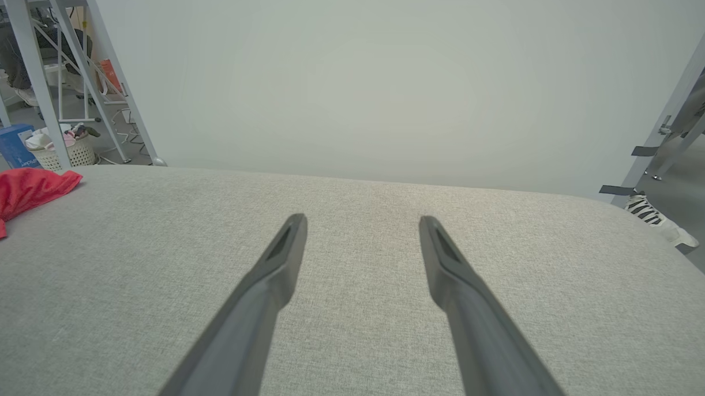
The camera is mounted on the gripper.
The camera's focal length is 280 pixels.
Find the depth of the surface at (513,297). Round it. Reply in plain English.
Answer: Judging by eye, the surface at (513,297) is 27 centimeters from the camera.
Find the depth of the surface at (36,193). Round it. Reply in plain English.
Answer: Judging by eye, the surface at (36,193) is 40 centimeters from the camera.
Find the depth of the surface at (400,253). Round it. Reply in plain English.
Answer: Judging by eye, the surface at (400,253) is 31 centimeters from the camera.
